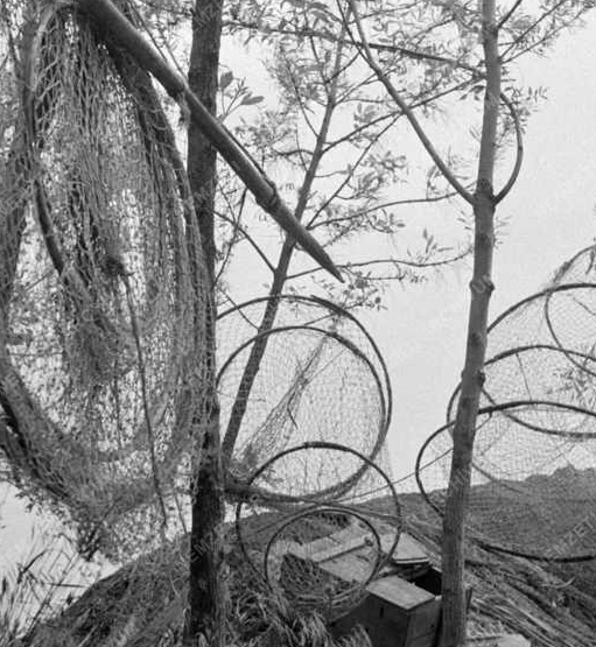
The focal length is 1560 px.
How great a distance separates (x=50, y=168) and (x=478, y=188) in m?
4.00

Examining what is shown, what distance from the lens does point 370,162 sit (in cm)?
1122

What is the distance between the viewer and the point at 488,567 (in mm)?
10535

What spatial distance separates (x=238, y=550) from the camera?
9519mm

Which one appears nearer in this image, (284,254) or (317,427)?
(317,427)

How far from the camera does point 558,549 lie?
9.60 metres

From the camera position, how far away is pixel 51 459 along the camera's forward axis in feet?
15.2

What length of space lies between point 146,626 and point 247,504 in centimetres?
119

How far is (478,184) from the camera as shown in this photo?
8.51m

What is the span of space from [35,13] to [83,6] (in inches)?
9.4

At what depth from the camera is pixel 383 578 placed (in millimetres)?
9148

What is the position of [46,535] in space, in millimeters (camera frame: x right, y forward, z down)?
(-683, 4290, 578)

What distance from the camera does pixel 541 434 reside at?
26.7 feet

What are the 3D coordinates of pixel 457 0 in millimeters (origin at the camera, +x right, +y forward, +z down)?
(975, 9539, -1969)

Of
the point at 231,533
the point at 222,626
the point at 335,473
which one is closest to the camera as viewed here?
the point at 222,626

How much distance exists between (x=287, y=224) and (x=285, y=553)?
4052mm

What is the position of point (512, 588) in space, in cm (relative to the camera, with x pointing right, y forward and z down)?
(146, 1053, 180)

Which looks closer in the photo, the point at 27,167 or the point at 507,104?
the point at 27,167

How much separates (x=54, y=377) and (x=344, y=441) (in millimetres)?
3081

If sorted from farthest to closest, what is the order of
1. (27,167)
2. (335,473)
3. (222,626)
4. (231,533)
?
(231,533) → (335,473) → (222,626) → (27,167)

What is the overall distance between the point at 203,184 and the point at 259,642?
3.69 m

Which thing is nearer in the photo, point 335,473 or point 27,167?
point 27,167

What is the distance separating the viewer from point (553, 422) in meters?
8.05
